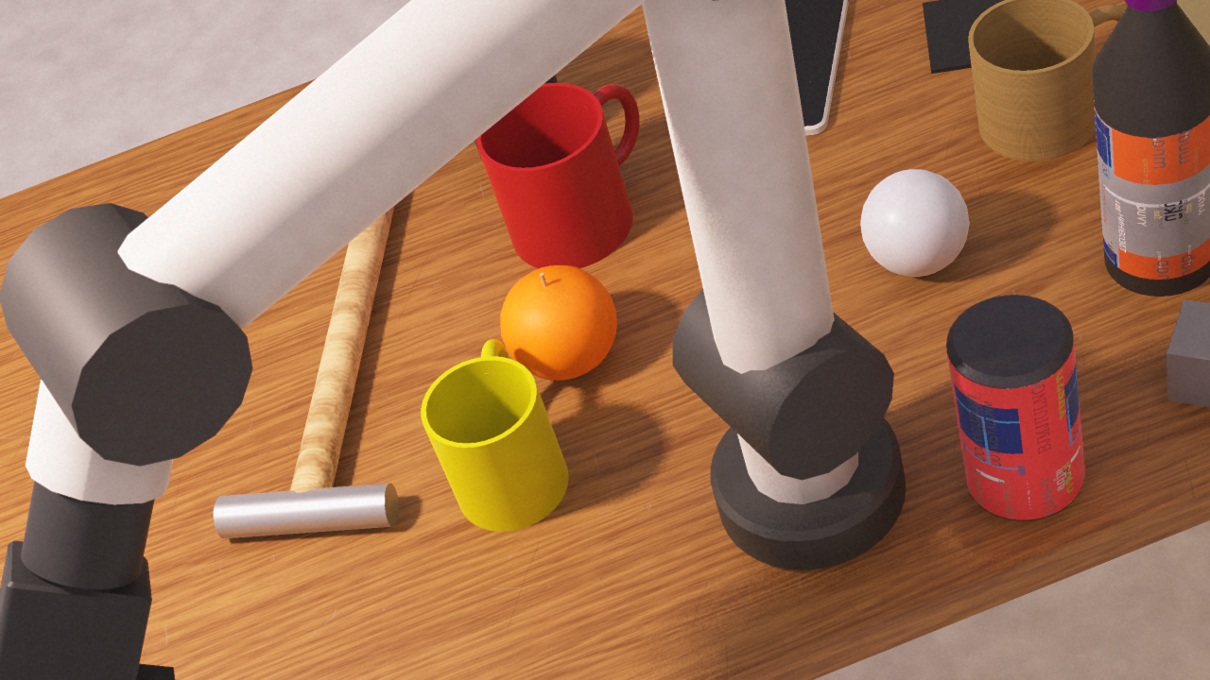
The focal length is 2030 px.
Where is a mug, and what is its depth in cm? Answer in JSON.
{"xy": [570, 190], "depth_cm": 130.6}
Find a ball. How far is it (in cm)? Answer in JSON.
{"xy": [914, 223], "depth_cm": 123.3}
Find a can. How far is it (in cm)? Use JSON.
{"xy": [1017, 406], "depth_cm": 106.0}
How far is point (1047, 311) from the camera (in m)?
1.074
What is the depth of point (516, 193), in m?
1.310
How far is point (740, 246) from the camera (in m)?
0.993
